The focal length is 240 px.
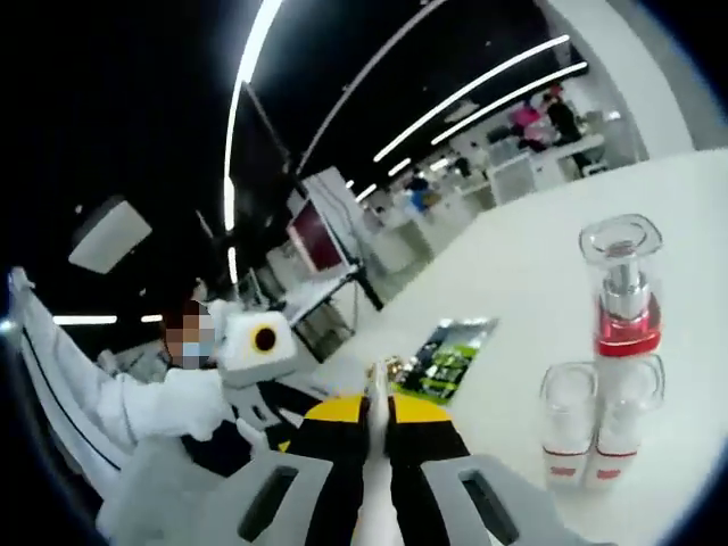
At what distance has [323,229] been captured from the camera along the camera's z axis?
0.665 metres

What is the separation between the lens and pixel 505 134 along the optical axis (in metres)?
3.208

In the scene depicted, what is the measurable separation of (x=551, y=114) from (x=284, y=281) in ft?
18.992

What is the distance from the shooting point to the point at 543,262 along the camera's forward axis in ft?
1.235

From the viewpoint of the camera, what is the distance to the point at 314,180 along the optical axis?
13.787 feet

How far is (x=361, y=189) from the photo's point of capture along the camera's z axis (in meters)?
4.789

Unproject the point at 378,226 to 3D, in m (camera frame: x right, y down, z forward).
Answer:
(-0.011, -0.988, 4.097)

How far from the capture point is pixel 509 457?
0.467ft

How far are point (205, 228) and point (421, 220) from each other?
2.325m

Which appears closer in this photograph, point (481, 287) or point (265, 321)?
point (265, 321)

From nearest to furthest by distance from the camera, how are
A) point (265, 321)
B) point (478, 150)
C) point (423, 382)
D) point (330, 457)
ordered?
point (330, 457) < point (265, 321) < point (423, 382) < point (478, 150)

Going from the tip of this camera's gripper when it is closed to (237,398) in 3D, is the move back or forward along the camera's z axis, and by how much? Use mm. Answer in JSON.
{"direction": "forward", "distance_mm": 34}

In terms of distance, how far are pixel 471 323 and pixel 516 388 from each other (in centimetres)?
16.5

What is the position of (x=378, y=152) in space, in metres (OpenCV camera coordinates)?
(-0.014, -2.678, 4.412)

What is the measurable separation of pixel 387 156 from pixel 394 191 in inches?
30.25

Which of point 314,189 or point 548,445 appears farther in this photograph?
point 314,189

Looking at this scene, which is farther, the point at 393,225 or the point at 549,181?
the point at 393,225

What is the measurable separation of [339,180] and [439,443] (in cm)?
498.2

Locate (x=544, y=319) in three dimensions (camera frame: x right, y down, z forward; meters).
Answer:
(0.219, 0.046, 0.264)

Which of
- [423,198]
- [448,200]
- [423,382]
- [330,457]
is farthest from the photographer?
[423,198]

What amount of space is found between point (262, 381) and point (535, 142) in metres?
4.285

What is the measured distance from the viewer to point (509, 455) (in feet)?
0.474

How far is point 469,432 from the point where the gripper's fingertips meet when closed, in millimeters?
137

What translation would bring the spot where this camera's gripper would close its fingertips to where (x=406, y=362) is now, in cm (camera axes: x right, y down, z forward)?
(3.4, 7.1, 24.7)

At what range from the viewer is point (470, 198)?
7.701 feet

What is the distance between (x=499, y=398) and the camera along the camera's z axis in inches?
8.18

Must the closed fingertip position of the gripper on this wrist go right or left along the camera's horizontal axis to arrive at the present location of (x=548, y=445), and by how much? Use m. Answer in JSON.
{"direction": "right", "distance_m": 0.071}
